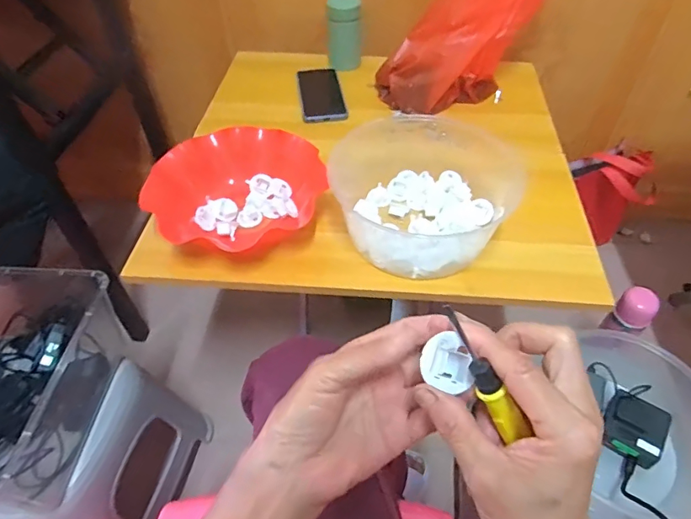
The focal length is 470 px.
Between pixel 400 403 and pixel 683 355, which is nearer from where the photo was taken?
pixel 400 403

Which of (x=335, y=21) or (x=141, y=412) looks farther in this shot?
(x=335, y=21)

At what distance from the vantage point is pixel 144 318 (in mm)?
1128

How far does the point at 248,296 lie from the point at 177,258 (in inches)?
22.55

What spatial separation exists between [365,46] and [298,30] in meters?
0.15

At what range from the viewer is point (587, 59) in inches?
38.85

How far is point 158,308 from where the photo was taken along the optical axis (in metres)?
1.16

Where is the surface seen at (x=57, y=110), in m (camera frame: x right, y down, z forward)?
(-0.482, -0.249, 0.816)

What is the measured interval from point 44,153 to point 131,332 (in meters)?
0.46

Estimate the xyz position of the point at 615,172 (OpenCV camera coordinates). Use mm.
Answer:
(593, -191, 1013)

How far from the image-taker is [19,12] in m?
0.85

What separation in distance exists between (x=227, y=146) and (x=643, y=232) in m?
1.17

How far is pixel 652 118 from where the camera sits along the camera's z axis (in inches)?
42.81

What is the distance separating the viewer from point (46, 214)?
832 mm

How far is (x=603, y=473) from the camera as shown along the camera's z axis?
0.62m

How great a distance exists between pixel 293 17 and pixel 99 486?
918 millimetres

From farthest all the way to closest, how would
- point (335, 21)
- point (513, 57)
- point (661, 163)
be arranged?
point (661, 163) > point (513, 57) > point (335, 21)

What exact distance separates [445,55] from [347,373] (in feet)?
2.19

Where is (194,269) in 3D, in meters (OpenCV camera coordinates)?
(-0.188, 0.012, 0.602)

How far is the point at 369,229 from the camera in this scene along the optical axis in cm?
59.5

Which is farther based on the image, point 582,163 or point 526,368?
point 582,163

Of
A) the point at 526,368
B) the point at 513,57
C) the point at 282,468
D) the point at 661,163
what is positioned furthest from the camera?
the point at 661,163

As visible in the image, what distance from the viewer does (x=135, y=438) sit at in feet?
2.37
